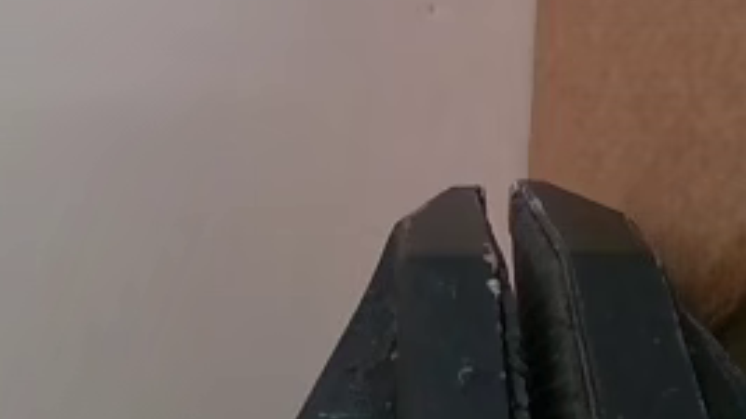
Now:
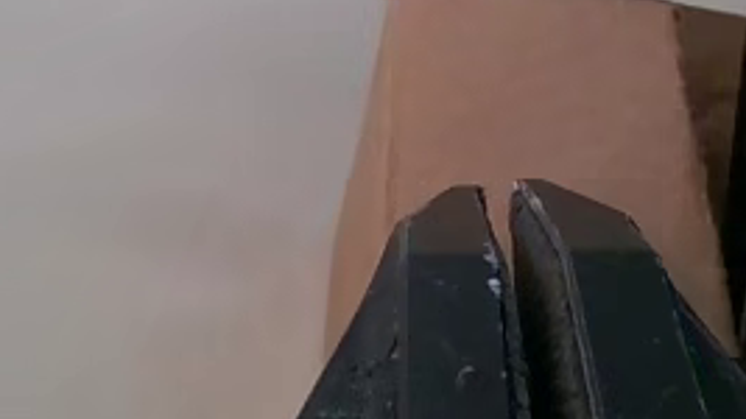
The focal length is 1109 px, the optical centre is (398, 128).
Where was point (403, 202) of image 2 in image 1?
moved
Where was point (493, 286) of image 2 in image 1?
on the gripper
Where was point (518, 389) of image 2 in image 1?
on the gripper
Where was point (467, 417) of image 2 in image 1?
on the gripper
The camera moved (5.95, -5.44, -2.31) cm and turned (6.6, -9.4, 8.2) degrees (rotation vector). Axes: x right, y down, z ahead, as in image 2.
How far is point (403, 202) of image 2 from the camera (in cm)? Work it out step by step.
Same point in image 1: it moved, so can't triangulate
Depth ≈ 10.6 cm
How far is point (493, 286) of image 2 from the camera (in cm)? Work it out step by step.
Same point in image 1: it moves with the camera, so can't triangulate
Depth ≈ 7.6 cm
